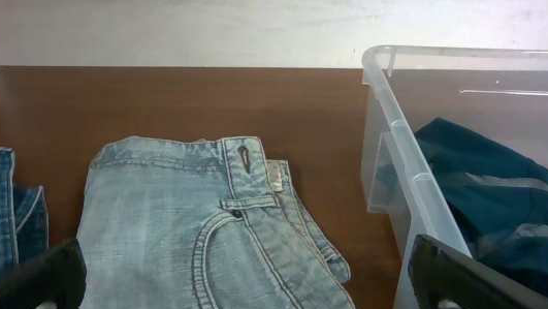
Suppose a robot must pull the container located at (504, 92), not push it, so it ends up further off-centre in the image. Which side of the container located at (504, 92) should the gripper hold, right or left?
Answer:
right
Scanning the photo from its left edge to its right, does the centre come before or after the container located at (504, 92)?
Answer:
before
